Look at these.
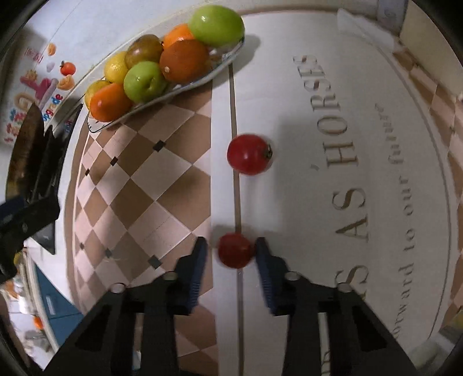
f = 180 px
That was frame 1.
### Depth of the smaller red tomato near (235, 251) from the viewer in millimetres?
116

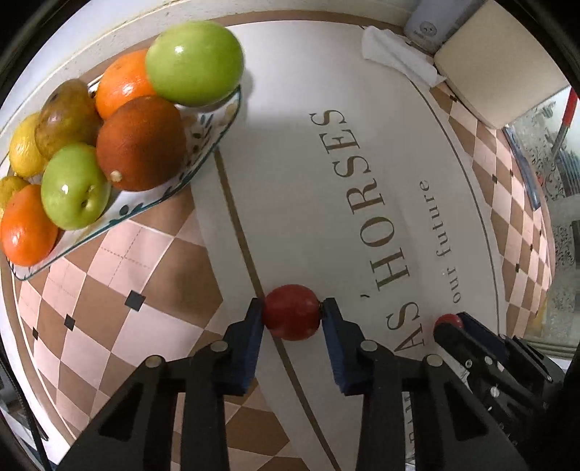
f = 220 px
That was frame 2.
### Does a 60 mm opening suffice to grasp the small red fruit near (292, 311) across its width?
Yes.

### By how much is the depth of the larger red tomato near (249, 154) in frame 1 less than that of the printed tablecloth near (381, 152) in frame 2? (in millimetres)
36

